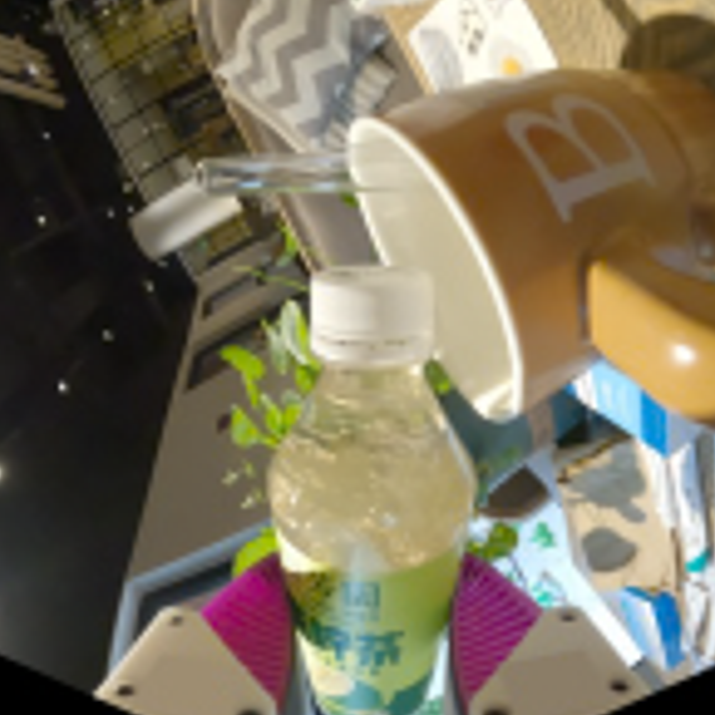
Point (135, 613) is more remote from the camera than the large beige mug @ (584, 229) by 4.8 feet.
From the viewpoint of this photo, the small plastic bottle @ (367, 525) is 0.3 feet away.
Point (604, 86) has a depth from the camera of 0.3 feet.
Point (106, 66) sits 12.9 feet from the camera.
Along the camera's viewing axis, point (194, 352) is 14.2 feet out.
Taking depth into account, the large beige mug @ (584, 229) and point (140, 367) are 15.3 feet apart.
